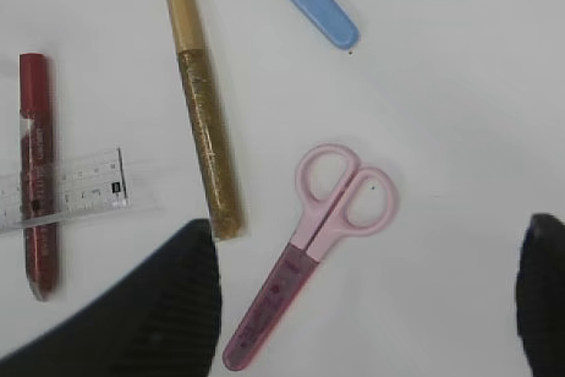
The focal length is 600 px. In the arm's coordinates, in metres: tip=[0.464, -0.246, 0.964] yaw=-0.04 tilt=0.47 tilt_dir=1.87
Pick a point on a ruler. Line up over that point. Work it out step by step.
Ruler: pixel (89, 182)
Spot straight below the gripper: (417, 162)
Gap right in the image ≈ -0.162 m
Gap up in the image ≈ -0.009 m
Image right, in the arm's axes = (cos(yaw), sin(yaw)) = (cos(-0.04), sin(-0.04)) = (0.999, -0.040)
Image up, in the arm's axes = (-sin(yaw), cos(yaw)) = (0.040, 0.999)
Move = gap right · image right + gap up · image up = -0.162 · (0.999, -0.040) + (-0.009) · (0.040, 0.999) = (-0.162, -0.003) m
New position = tip + move = (0.464, -0.246) + (-0.162, -0.003) = (0.302, -0.249) m
Distance to move = √((-0.162)² + (-0.003)²) = 0.162 m
Already lined up (within 0.02 m)? 0.162 ≥ 0.02, so no
